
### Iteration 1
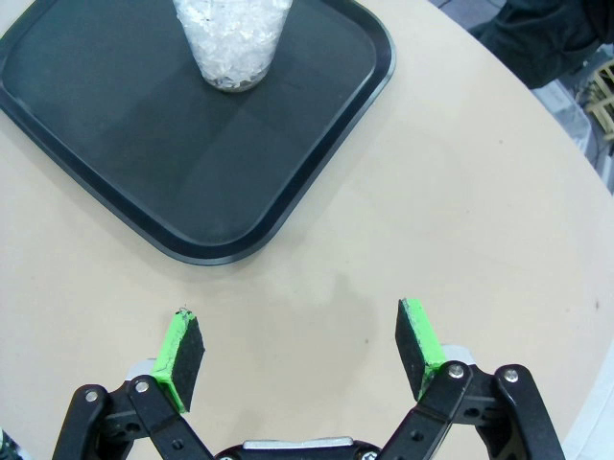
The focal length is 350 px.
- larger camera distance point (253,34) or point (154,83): Point (154,83).
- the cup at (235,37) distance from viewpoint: 169mm.

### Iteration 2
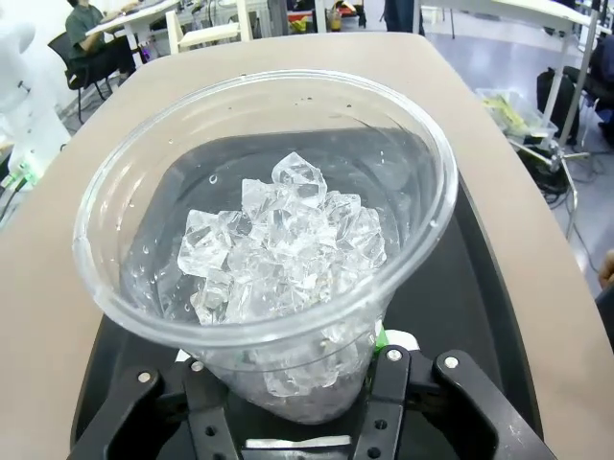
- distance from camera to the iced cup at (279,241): 107mm.
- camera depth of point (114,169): 103mm.
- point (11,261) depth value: 279mm.
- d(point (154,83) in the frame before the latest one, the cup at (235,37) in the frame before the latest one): 105mm.

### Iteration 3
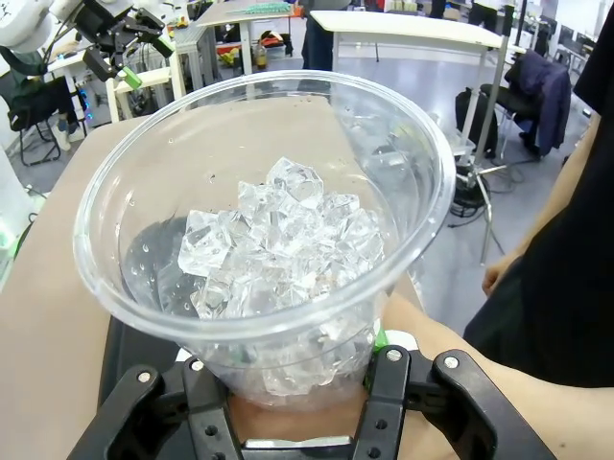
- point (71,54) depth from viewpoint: 1697mm.
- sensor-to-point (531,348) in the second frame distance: 178mm.
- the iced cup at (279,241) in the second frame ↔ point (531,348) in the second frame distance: 177mm.
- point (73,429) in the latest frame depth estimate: 263mm.
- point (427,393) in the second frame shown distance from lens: 95mm.
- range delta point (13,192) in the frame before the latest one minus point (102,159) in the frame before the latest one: 166mm.
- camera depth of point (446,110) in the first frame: 282mm.
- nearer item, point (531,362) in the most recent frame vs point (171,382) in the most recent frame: Point (171,382) in the most recent frame.
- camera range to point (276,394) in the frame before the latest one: 99mm.
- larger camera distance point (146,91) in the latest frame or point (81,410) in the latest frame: Point (146,91) in the latest frame.
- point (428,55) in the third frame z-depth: 3827mm.
